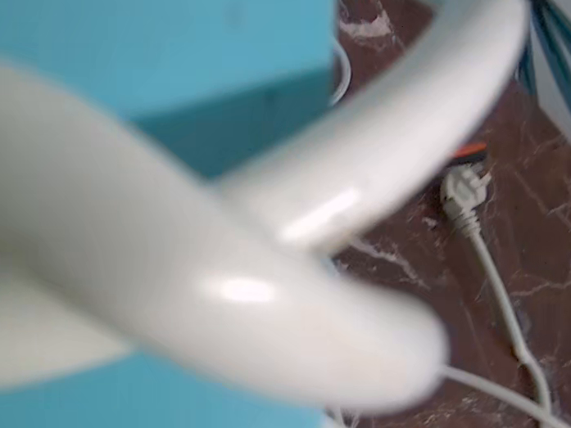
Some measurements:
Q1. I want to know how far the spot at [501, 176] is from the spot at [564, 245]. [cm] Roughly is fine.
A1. 8 cm

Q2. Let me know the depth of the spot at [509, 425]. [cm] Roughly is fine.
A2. 49 cm

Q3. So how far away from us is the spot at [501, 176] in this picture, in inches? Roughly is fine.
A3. 24 in

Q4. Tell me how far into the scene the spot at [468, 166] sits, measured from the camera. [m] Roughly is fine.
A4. 0.55 m

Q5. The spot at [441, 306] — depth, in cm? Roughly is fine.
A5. 50 cm

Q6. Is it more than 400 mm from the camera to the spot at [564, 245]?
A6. Yes

